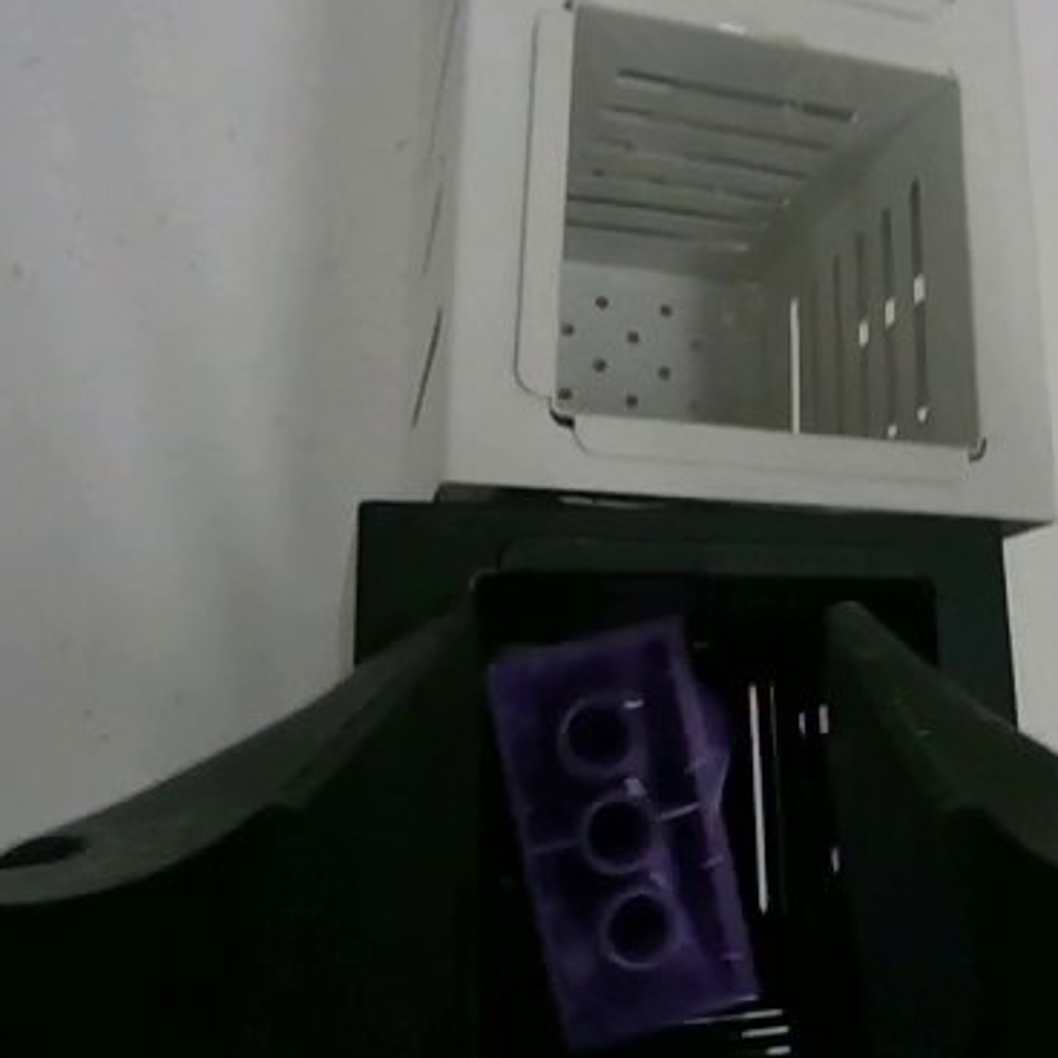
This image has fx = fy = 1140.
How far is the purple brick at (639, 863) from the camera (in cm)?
16.8
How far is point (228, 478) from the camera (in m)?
0.28
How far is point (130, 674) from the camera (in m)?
0.27
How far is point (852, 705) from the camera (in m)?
0.11
